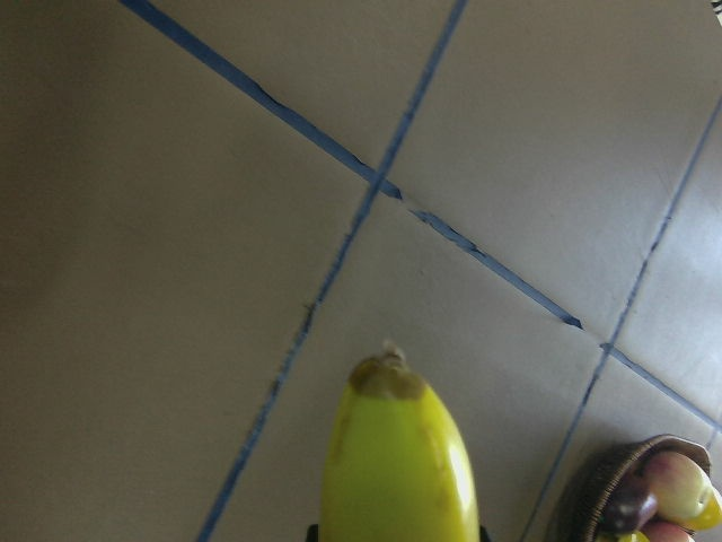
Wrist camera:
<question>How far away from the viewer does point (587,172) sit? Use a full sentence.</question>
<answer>Point (587,172) is at a depth of 21 inches.</answer>
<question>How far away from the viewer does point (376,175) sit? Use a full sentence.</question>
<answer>Point (376,175) is at a depth of 16 inches.</answer>
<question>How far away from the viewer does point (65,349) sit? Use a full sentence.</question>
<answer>Point (65,349) is at a depth of 12 inches.</answer>
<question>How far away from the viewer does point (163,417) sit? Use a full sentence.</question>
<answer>Point (163,417) is at a depth of 14 inches.</answer>
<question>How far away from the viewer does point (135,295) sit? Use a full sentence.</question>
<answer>Point (135,295) is at a depth of 13 inches.</answer>
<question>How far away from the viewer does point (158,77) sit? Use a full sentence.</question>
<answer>Point (158,77) is at a depth of 12 inches.</answer>
